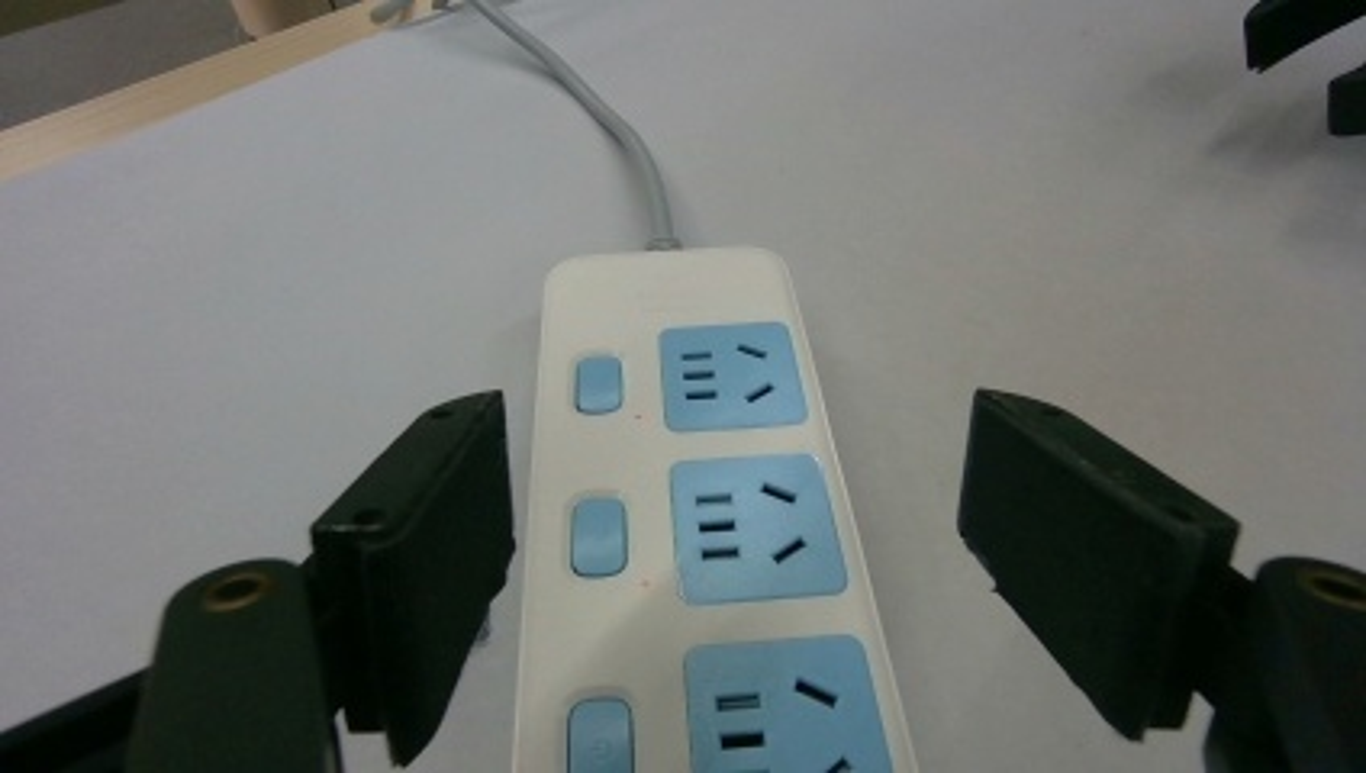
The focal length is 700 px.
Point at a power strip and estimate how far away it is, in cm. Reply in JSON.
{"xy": [710, 668], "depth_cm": 13.2}
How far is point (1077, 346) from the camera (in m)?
0.23
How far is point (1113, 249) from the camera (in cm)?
25.6
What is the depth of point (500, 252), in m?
0.25
